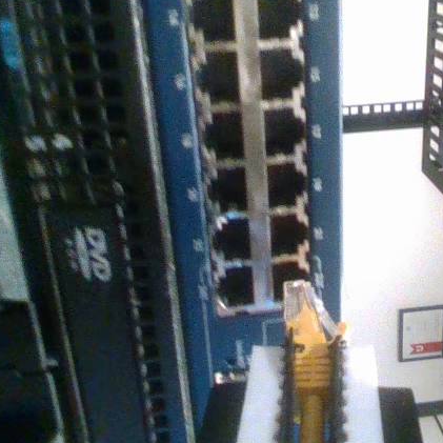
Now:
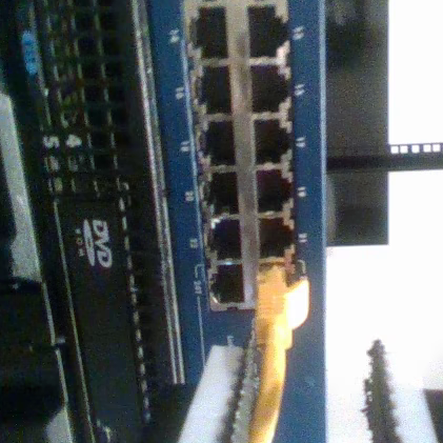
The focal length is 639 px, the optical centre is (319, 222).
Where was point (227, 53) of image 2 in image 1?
[234, 35]
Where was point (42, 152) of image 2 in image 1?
[25, 155]
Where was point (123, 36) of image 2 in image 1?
[117, 20]
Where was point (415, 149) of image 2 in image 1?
[366, 110]
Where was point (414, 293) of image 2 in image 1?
[356, 247]
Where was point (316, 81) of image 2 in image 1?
[333, 64]
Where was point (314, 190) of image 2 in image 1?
[331, 183]
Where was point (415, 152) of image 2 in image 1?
[366, 112]
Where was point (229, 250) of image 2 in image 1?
[237, 251]
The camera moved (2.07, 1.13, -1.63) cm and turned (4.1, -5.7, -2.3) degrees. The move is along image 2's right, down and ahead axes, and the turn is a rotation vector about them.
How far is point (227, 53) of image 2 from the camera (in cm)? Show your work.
In image 1: (234, 35)
Lens distortion: small
Without the rotation = (234, 35) rotated by (-4.1, 5.7, 2.3) degrees = (305, 83)
Parallax in x = 305 - 227 = 78 px
Pixels from centre = 305 - 319 = -14 px
Depth = (focal length × move right - pixels from centre × move ahead) / parallax = (639 × 2.07 - (-14) × (-1.63)) / 78 = (1322.73 - 22.82) / 78 = 1299.91 / 78 = 16.7 cm
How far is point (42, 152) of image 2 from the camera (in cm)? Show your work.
In image 1: (25, 155)
Lens distortion: small
Without the rotation = (25, 155) rotated by (-4.1, 5.7, 2.3) degrees = (102, 193)
Parallax in x = 102 - 42 = 60 px
Pixels from centre = 102 - 319 = -217 px
Depth = (focal length × move right - pixels from centre × move ahead) / parallax = (639 × 2.07 - (-217) × (-1.63)) / 60 = (1322.73 - 353.71) / 60 = 969.02 / 60 = 16.2 cm
